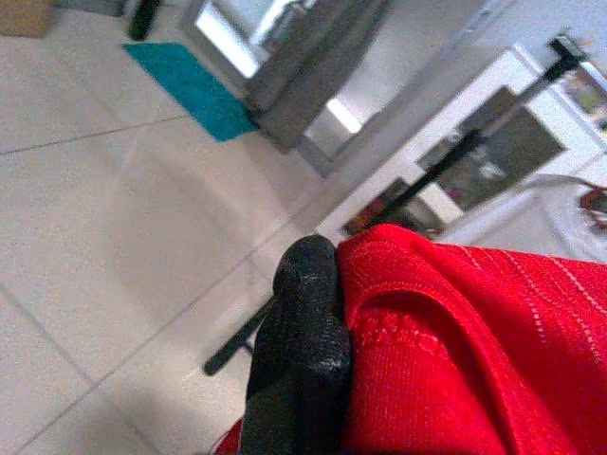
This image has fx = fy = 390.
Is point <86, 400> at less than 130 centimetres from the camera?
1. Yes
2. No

1.

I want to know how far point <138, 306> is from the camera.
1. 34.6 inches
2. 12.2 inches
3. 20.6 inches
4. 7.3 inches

1.

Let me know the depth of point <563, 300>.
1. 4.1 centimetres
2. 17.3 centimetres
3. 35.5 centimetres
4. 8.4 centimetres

4.

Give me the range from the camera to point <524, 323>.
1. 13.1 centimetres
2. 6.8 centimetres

2.

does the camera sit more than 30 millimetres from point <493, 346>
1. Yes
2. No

1.

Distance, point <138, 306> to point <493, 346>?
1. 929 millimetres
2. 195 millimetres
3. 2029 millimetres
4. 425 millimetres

1.

